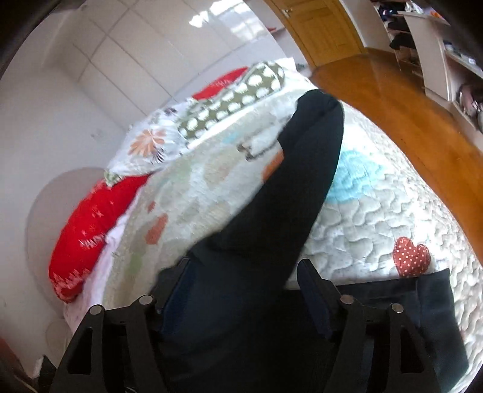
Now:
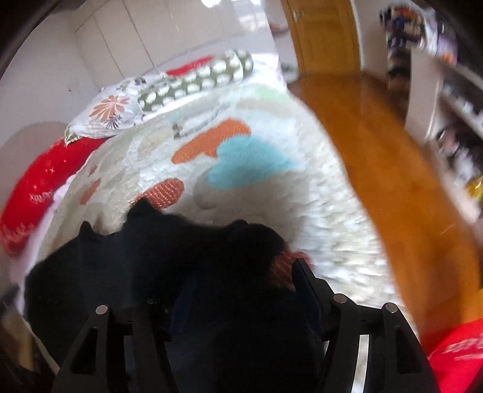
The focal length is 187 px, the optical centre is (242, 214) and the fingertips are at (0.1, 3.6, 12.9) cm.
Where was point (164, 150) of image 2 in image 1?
[243, 173]
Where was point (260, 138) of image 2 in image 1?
[345, 147]
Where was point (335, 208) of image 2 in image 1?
[425, 199]
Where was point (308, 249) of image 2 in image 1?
[423, 240]
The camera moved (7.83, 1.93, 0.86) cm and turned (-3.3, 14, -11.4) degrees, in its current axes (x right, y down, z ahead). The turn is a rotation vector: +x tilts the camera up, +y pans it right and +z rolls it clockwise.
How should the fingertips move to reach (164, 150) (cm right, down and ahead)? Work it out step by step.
Match in image 1: (243, 173)
Lens distortion: too large to triangulate
Depth ≈ 29.2 cm
Right of the camera ≈ -13.6 cm
Down from the camera ≈ -11.2 cm
From the fingertips = (right, down, depth) − fingertips = (-13.6, -11.2, 29.2) − (0.1, 3.6, 12.9) = (-13.7, -14.8, 16.3) cm
Between the fingers? no
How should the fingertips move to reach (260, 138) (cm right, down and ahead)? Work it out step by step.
Match in image 1: (345, 147)
Lens distortion: too large to triangulate
Depth ≈ 22.6 cm
Right of the camera ≈ 2.2 cm
Down from the camera ≈ -9.7 cm
From the fingertips = (right, down, depth) − fingertips = (2.2, -9.7, 22.6) − (0.1, 3.6, 12.9) = (2.1, -13.3, 9.7) cm
Between the fingers? no
